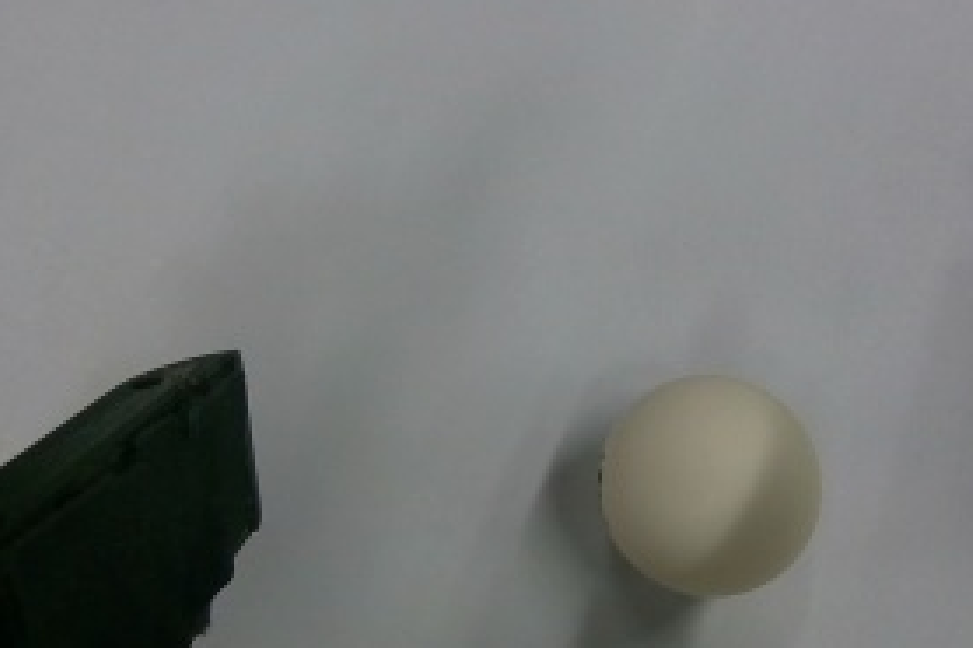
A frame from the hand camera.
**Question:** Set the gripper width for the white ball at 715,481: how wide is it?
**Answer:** I'd estimate 0.038 metres.

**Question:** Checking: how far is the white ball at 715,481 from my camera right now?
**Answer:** Close to 0.123 metres.

